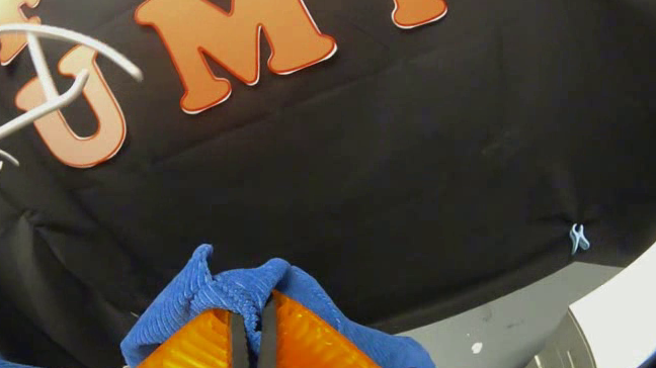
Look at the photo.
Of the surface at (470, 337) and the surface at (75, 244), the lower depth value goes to the surface at (75, 244).
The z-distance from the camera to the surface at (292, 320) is 11 cm.
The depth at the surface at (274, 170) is 74 cm.
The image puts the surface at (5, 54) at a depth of 46 cm.
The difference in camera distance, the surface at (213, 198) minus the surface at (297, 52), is 10 cm.
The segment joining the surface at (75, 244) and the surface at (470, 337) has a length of 141 cm.
